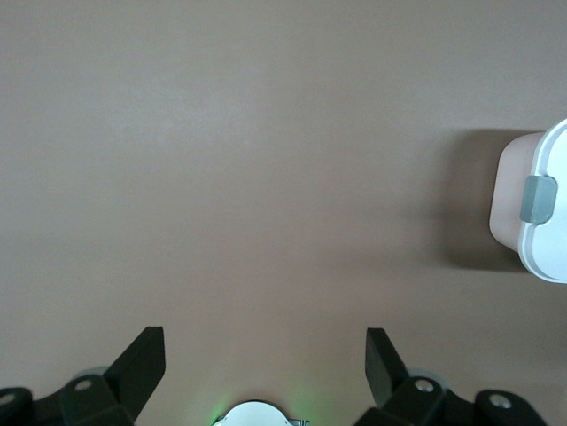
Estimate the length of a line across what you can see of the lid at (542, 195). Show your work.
True span ~ 20.1 cm
Endpoints: (542, 137), (542, 278)
Apparent span = 278 - 137 = 141 px
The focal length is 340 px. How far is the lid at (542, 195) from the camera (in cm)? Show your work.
Depth = focal length * true span / apparent span = 340 * 20.1 / 141 = 48.5 cm
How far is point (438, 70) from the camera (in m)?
0.589
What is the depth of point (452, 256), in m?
0.647
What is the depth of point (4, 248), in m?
0.669
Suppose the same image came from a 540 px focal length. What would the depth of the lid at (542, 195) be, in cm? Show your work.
Depth = focal length * true span / apparent span = 540 * 20.1 / 141 = 77.0 cm
